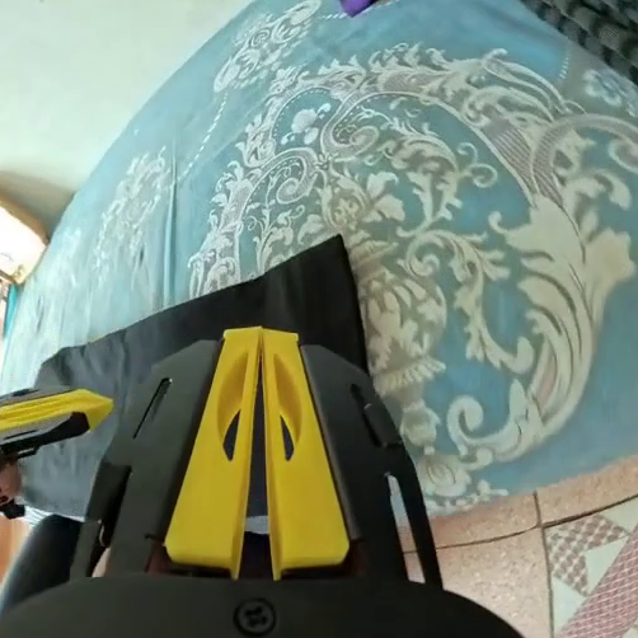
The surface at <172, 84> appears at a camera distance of 0.851 meters.
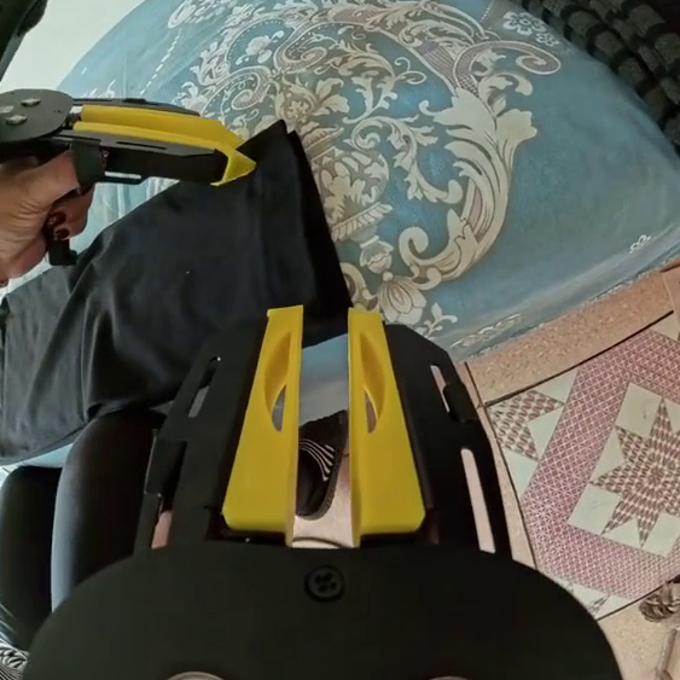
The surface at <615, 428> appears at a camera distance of 0.714 meters.
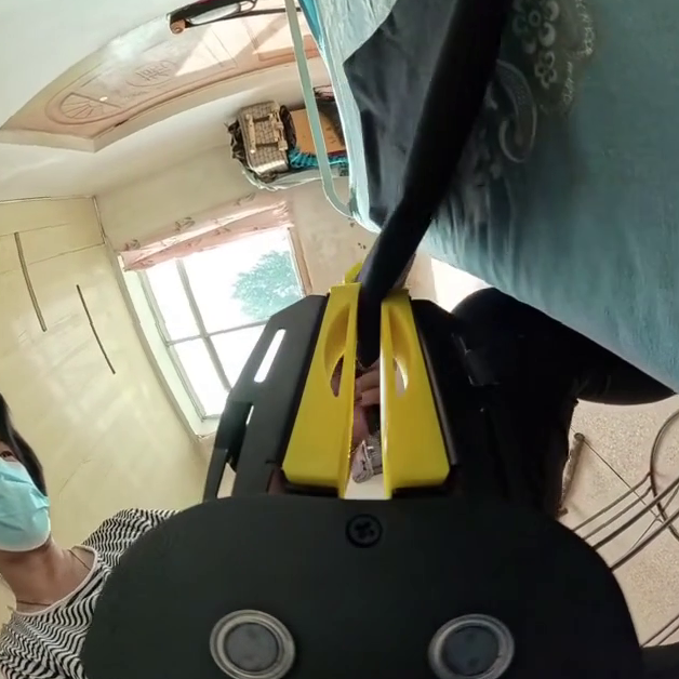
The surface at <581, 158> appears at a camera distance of 0.094 meters.
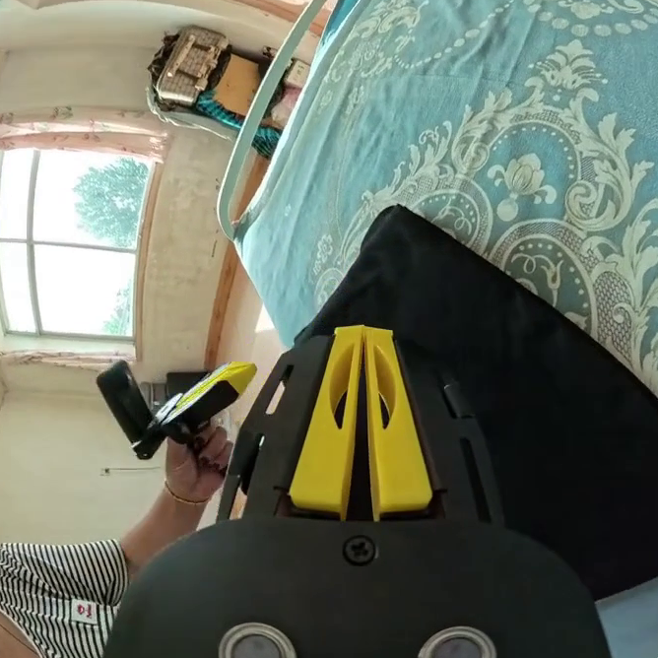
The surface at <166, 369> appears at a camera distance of 3.922 meters.
